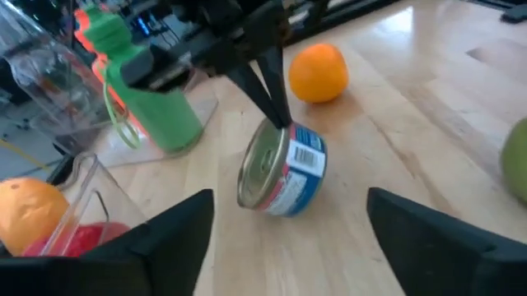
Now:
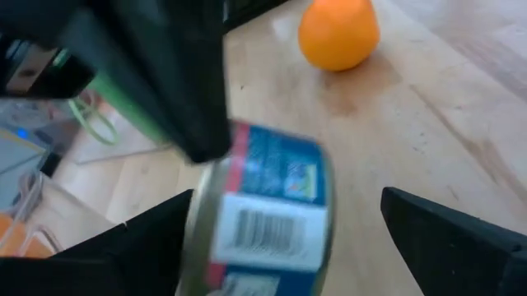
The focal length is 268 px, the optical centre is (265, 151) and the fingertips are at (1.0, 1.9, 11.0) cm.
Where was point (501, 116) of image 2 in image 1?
[423, 138]
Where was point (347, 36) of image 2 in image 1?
[324, 79]
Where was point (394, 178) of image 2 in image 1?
[350, 178]
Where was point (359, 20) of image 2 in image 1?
[333, 68]
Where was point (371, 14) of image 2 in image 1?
[342, 64]
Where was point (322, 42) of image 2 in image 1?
[306, 82]
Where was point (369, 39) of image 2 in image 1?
[340, 82]
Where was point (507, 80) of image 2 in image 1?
[430, 116]
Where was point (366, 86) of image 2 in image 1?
[337, 115]
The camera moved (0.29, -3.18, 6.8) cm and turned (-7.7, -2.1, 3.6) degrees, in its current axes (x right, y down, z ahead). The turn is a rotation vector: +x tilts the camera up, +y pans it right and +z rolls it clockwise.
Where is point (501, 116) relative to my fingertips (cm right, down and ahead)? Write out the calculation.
Same point in image 1: (423, 138)
Lens distortion: small
With the camera's turn undone = (423, 138) rotated by (7.7, 2.1, -3.6) degrees = (437, 90)
Shift in x = 437 - 501 = -64 px
Pixels from centre = 437 - 265 = 172 px
Depth = (focal length · move right - pixels from centre · move ahead) / shift = (268 · 0.29 - 172 · 6.8) / (-64) = (77.72 - 1169.6) / (-64) = -1091.88 / (-64) = 17.1 cm
Right of the camera ≈ 15.3 cm
Down from the camera ≈ -2.2 cm
From the fingertips = (right, down, depth) - fingertips = (15.3, -2.2, 17.1) - (1.0, 1.9, 11.0) = (14.3, -4.1, 6.1) cm
Between the fingers? no
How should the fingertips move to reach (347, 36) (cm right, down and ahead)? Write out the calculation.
Same point in image 1: (324, 79)
Lens distortion: small
With the camera's turn undone = (324, 79) rotated by (7.7, 2.1, -3.6) degrees = (331, 34)
Shift in x = 331 - 347 = -16 px
Pixels from centre = 331 - 265 = 66 px
Depth = (focal length · move right - pixels from centre · move ahead) / shift = (268 · 0.29 - 66 · 6.8) / (-16) = (77.72 - 448.8) / (-16) = -371.08 / (-16) = 23.2 cm
Right of the camera = (x - centre x) · depth / focal length = (347 - 265) · 23.2 / 268 = 7.1 cm
Down from the camera = (y - centre y) · depth / focal length = (36 - 151) · 23.2 / 268 = -10.0 cm
From the fingertips = (right, down, depth) - fingertips = (7.1, -10.0, 23.2) - (1.0, 1.9, 11.0) = (6.1, -11.9, 12.2) cm
Between the fingers? no
